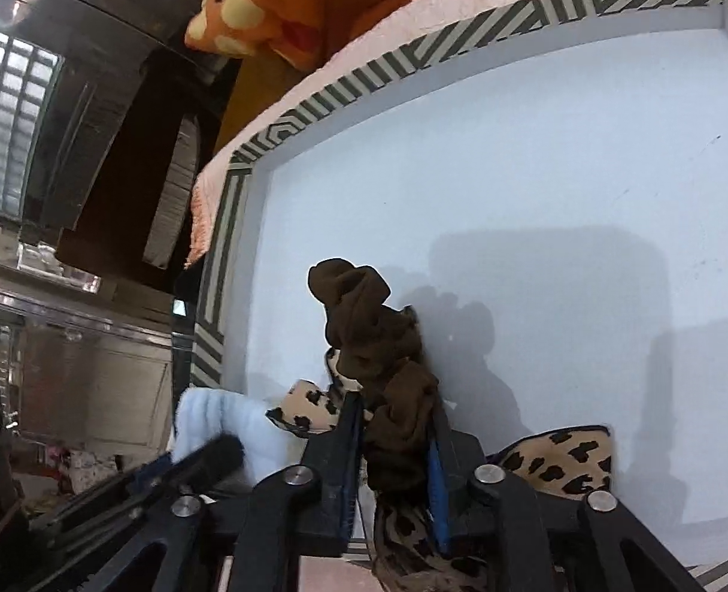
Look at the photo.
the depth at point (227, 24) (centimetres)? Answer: About 19.9 centimetres.
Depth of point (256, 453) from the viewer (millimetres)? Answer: About 148 millimetres.
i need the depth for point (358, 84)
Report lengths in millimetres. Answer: About 182 millimetres.
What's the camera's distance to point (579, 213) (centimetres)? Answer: About 12.0 centimetres.
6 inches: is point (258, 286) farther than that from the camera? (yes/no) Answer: Yes.
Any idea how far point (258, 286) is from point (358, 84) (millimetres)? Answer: About 137 millimetres.
